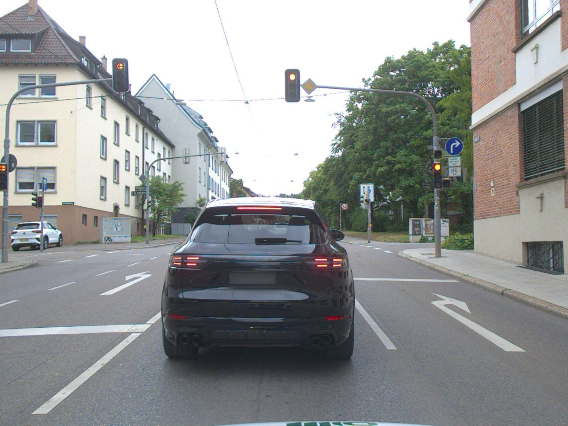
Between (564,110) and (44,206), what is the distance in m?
32.3

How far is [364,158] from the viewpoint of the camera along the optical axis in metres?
44.3

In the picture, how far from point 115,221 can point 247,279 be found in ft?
114

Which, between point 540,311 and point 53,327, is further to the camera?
point 540,311

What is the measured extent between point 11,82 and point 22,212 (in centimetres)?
808

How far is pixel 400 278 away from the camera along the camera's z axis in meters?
13.9

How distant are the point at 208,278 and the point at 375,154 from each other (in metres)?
38.9

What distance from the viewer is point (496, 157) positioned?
17823 mm

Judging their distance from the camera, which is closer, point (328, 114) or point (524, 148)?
point (524, 148)

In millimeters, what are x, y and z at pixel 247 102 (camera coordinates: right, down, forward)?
(-1759, -5107, 27707)

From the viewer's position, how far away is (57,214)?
3719 cm

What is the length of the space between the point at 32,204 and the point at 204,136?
3564cm

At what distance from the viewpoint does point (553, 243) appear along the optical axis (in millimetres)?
14372

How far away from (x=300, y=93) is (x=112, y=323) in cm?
1267

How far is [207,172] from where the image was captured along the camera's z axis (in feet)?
253

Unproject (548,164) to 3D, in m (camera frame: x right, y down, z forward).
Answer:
(6.85, -1.20, 14.65)

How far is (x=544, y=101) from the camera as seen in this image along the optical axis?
16.5m

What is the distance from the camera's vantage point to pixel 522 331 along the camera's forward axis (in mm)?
7673

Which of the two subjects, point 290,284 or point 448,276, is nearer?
point 290,284

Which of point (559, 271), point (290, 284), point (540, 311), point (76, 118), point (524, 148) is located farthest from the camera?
point (76, 118)

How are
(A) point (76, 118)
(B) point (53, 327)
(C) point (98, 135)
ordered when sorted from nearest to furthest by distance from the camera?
(B) point (53, 327)
(A) point (76, 118)
(C) point (98, 135)

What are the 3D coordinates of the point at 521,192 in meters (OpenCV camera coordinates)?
(6.62, -0.55, 15.77)

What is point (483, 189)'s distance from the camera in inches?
745
